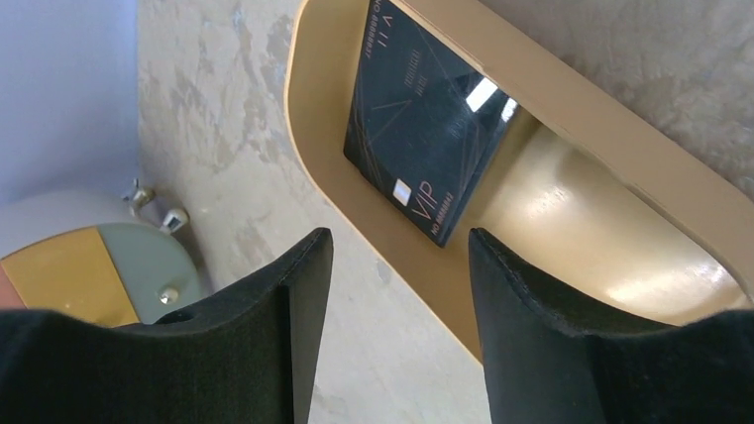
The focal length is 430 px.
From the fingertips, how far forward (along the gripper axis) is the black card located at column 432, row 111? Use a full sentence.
Counting only the direction the gripper points, the black card located at column 432, row 111 is ahead of the jaw tips by 0.040 m.
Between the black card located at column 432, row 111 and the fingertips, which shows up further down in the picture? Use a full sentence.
The fingertips are further down in the picture.
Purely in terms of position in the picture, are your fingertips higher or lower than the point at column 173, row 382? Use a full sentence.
The fingertips are higher in the picture.
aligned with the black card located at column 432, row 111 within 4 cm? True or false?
True
